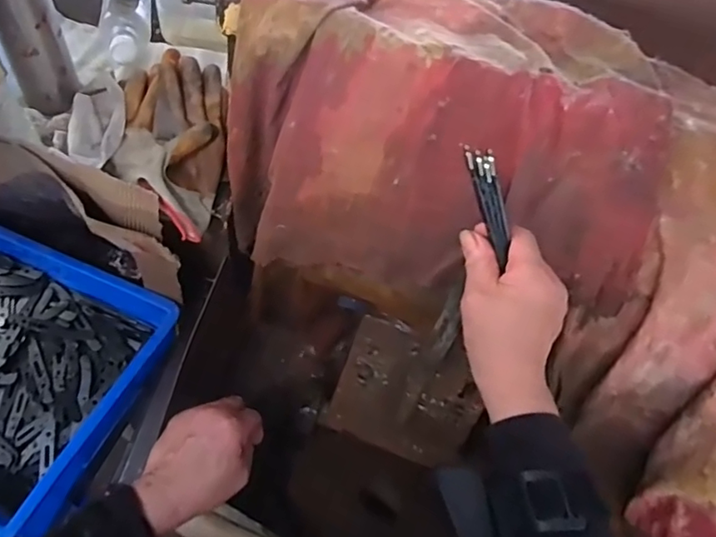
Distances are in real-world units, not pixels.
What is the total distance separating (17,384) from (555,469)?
63.0 centimetres

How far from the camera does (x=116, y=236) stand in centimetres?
56.2

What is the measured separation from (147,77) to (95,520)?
44.7 cm

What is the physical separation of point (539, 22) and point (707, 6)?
6.630ft

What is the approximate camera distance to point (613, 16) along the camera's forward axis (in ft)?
7.503

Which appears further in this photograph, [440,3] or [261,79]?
[440,3]

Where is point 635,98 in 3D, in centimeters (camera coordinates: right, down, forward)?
(20.9, -13.5, 47.4)

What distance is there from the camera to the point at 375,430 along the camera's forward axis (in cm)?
67.1

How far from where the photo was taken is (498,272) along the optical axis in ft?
1.478

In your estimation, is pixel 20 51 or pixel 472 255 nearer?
pixel 472 255

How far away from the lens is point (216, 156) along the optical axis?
590 millimetres

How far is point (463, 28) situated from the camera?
1.785ft

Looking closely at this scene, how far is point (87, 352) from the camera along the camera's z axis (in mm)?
704

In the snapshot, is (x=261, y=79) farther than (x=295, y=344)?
No

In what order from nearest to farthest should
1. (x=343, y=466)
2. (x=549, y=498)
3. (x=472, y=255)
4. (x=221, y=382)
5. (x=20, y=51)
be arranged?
(x=549, y=498), (x=472, y=255), (x=20, y=51), (x=343, y=466), (x=221, y=382)

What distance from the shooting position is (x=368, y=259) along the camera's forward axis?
53.9cm

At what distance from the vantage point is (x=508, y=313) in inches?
16.70

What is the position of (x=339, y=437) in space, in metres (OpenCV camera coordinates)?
(-0.030, 0.199, 0.703)

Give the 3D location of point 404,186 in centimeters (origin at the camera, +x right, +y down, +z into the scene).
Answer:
(3.6, -7.3, 49.9)

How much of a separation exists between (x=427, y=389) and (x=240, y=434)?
8.99 inches

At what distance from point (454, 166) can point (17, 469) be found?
607 mm

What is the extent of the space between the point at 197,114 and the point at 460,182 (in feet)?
0.976

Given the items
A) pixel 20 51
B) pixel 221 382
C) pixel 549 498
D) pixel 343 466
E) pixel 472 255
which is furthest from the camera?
pixel 221 382
